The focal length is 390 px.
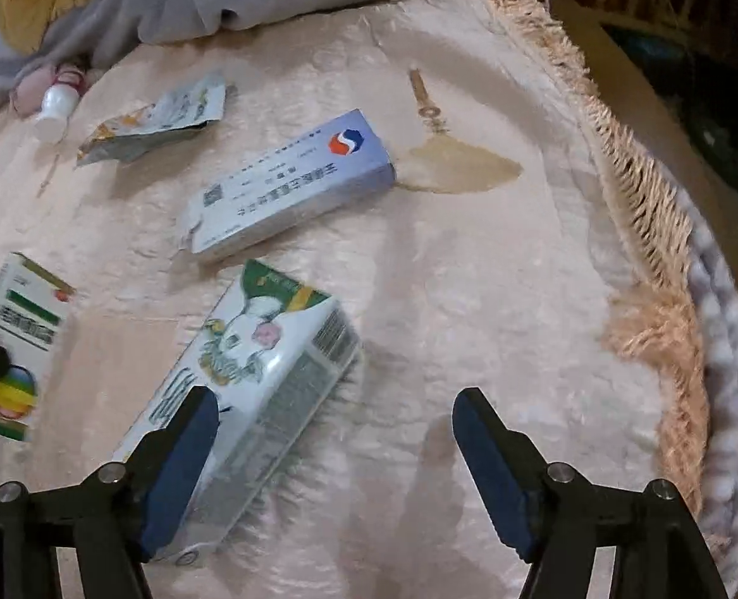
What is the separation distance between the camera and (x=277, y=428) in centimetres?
12.0

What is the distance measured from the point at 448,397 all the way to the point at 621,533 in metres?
0.085

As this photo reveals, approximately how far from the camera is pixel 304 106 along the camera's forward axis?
233mm

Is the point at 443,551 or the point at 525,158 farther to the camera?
the point at 525,158

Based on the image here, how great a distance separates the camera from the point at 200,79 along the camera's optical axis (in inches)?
10.91

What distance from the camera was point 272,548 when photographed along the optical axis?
0.409ft

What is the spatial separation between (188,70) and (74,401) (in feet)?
0.988

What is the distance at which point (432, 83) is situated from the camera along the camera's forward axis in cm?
20.9

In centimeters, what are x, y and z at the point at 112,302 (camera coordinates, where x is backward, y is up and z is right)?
(-20.6, -0.3, -15.9)

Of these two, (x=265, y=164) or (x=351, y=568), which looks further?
(x=265, y=164)

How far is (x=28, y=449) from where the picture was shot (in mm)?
166

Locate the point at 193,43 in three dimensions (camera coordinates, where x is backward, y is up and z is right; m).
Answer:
(-0.302, 0.259, -0.170)

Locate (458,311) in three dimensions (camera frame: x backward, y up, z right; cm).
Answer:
(-15.4, -0.5, 3.6)

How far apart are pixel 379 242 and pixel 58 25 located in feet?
1.621

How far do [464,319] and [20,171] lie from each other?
49.5 cm

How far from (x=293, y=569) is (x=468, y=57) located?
27.2 cm

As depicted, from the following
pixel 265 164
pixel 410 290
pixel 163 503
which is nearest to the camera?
pixel 163 503

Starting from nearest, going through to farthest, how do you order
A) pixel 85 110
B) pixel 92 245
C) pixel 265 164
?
pixel 265 164, pixel 92 245, pixel 85 110

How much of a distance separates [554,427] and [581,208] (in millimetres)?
103

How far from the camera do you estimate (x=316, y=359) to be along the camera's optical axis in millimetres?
122

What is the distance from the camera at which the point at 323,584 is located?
0.116 m

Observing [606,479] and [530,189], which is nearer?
[606,479]

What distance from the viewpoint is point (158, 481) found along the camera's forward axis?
2.59 inches
